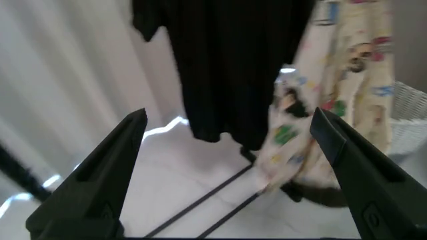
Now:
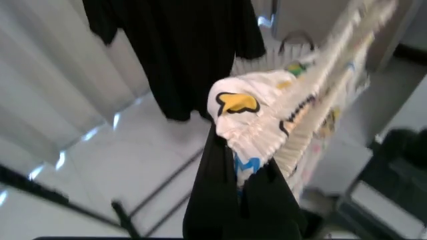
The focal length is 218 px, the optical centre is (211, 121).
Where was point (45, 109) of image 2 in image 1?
[72, 117]
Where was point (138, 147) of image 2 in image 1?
[157, 171]
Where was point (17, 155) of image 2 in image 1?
[33, 161]
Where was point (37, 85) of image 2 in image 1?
[70, 91]
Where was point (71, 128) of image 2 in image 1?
[93, 142]
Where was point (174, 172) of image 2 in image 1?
[193, 204]
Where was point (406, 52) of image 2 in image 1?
out of view
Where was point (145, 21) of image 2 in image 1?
[190, 14]
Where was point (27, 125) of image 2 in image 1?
[50, 131]
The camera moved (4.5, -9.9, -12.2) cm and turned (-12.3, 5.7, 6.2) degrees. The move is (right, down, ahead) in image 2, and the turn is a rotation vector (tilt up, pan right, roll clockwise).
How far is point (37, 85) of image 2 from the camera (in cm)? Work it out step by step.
In image 1: (70, 91)
Lens distortion: small
Corrected for the turn = (70, 91) rotated by (12.3, -5.7, -6.2) degrees = (23, 56)
Disparity in y = 56 - 85 = -29 px
Pixels from centre = 56 - 121 = -65 px
Depth = (focal length × move down - pixels from centre × move ahead) / disparity = (218 × (-9.9) - (-65) × (-12.2)) / (-29) = (-2158.2 - 793) / (-29) = -2951.2 / (-29) = 101.8 cm
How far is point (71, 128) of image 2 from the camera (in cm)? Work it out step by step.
In image 1: (93, 142)
Lens distortion: small
Corrected for the turn = (93, 142) rotated by (12.3, -5.7, -6.2) degrees = (64, 110)
Disparity in y = 110 - 128 = -18 px
Pixels from centre = 110 - 121 = -11 px
Depth = (focal length × move down - pixels from centre × move ahead) / disparity = (218 × (-9.9) - (-11) × (-12.2)) / (-18) = (-2158.2 - 134.2) / (-18) = -2292.4 / (-18) = 127.4 cm
